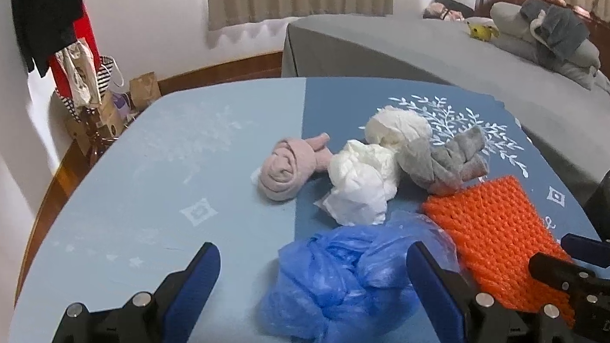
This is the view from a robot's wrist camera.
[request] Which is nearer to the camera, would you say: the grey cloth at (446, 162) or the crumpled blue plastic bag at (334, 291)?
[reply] The crumpled blue plastic bag.
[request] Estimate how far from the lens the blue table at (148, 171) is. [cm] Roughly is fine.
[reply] About 24 centimetres.
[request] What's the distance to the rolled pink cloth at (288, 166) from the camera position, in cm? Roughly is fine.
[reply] About 19 centimetres.
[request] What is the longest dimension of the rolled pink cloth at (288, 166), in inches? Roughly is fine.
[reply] About 3 inches.
